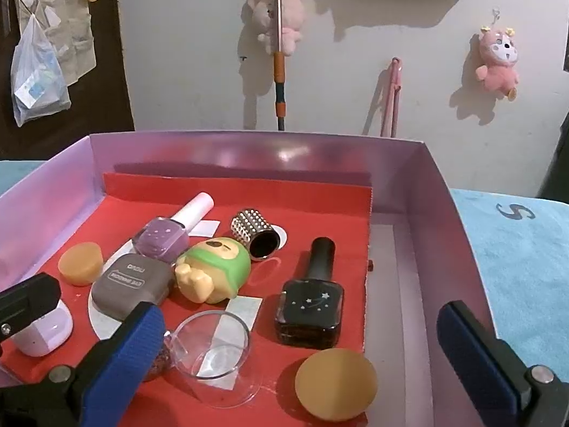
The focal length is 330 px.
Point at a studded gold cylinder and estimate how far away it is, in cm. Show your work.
Position in the image: (249, 225)
Edge pixels: (237, 213), (271, 254)
Size in pixels = √((271 − 237)² + (254 − 213)²) = 53 px
Real size ≈ 3.7 cm
Distance = focal length × real size / size in pixels = 330 × 3.7 / 53 = 23.0 cm
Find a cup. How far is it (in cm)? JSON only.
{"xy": [210, 347], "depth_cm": 16.9}
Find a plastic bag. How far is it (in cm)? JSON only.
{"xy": [39, 87], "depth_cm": 64.6}
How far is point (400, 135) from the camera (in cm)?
116.9
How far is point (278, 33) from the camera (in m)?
0.915
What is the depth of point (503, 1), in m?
0.815
